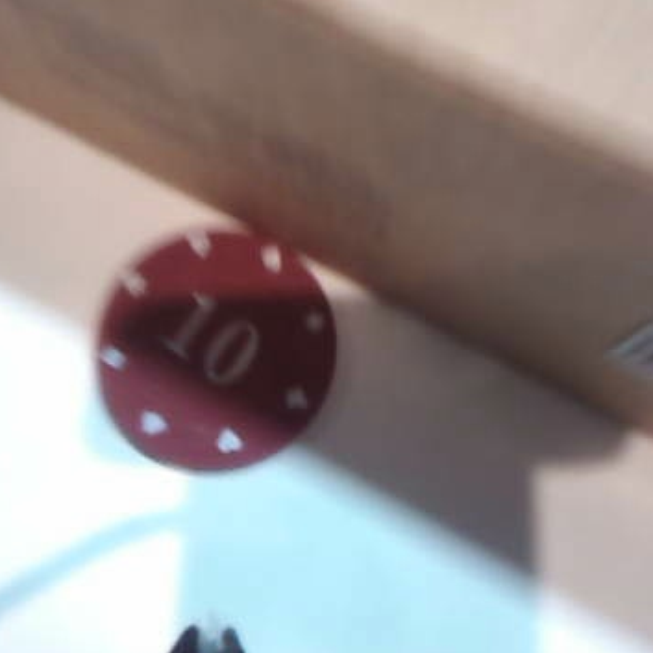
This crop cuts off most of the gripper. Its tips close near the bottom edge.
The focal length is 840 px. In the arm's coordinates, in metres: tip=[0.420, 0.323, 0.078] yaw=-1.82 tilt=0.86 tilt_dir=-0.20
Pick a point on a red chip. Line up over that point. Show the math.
Red chip: pixel (217, 346)
Spot straight below the gripper: (239, 616)
Error right in the image ≈ -0.005 m
Error up in the image ≈ 0.039 m
Image right, in the arm's axes = (cos(yaw), sin(yaw)) = (cos(-1.82), sin(-1.82)) = (-0.247, -0.969)
Image up, in the arm's axes = (-sin(yaw), cos(yaw)) = (0.969, -0.247)
Move = error right · image right + error up · image up = -0.005 · (-0.247, -0.969) + 0.039 · (0.969, -0.247) = (0.039, -0.005) m
New position = tip + move = (0.420, 0.323) + (0.039, -0.005) = (0.459, 0.318) m
Length of the move = √(0.039² + (-0.005)²) = 0.039 m
Lined up already (within 0.02 m)? 0.039 ≥ 0.02, so no
